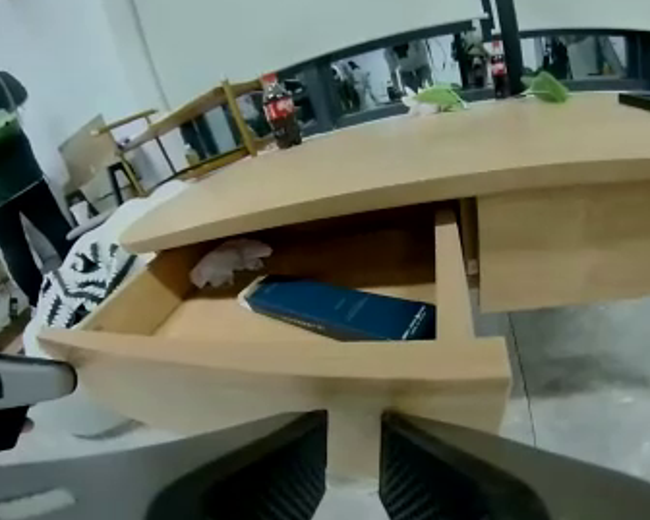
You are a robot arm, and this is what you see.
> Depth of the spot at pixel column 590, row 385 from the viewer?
371 mm
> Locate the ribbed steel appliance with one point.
I can't tell, because I don't see any ribbed steel appliance.
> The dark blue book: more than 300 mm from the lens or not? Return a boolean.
false
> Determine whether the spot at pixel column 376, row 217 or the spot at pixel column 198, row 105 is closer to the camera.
the spot at pixel column 376, row 217
